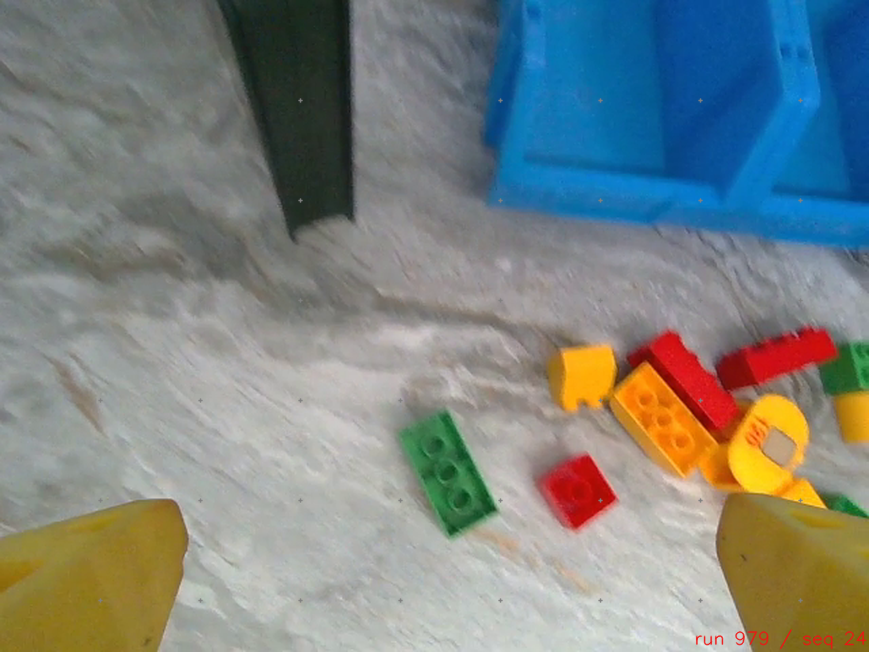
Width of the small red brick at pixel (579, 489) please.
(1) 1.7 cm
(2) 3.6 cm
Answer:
(2) 3.6 cm
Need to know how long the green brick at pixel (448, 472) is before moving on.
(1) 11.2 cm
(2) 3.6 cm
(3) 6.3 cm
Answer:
(3) 6.3 cm
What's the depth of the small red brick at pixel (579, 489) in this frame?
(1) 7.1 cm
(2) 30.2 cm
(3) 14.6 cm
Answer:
(2) 30.2 cm
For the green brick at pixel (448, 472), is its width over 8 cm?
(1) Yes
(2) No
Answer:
(2) No
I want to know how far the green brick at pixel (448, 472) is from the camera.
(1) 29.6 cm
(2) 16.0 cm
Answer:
(1) 29.6 cm
